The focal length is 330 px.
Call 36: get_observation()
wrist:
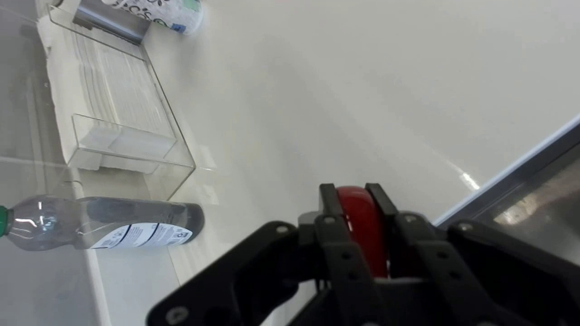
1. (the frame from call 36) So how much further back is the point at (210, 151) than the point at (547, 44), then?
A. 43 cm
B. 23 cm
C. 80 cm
B. 23 cm
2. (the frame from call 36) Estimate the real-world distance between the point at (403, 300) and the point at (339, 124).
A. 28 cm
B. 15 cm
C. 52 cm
A. 28 cm
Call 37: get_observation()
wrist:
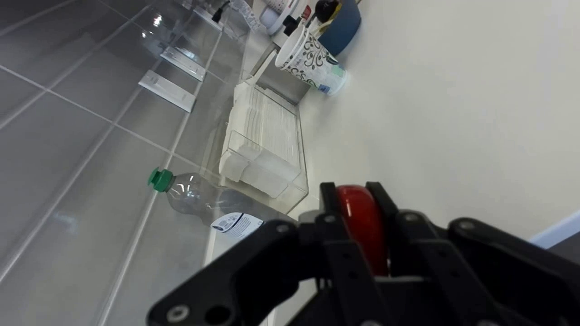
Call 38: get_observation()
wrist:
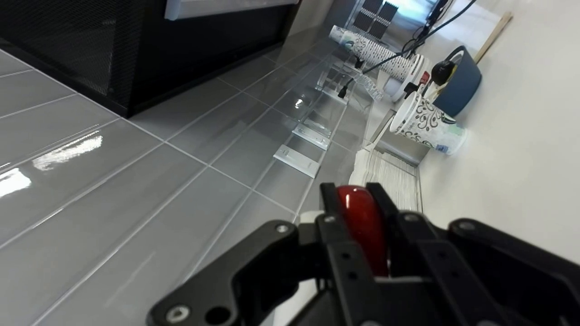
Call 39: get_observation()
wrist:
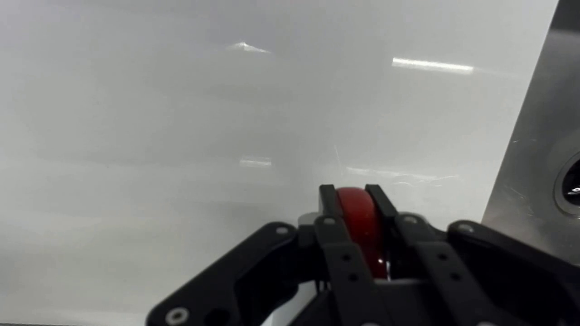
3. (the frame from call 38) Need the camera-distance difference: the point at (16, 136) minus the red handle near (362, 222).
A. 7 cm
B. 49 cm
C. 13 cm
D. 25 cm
B. 49 cm
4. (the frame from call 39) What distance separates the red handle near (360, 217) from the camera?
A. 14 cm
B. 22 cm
A. 14 cm
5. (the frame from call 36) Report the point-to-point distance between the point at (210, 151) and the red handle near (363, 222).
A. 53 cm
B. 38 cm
B. 38 cm
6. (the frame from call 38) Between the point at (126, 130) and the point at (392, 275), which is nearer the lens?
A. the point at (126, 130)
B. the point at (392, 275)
B. the point at (392, 275)
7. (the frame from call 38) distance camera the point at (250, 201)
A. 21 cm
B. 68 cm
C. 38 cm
B. 68 cm
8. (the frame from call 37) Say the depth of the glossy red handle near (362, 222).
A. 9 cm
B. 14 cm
B. 14 cm
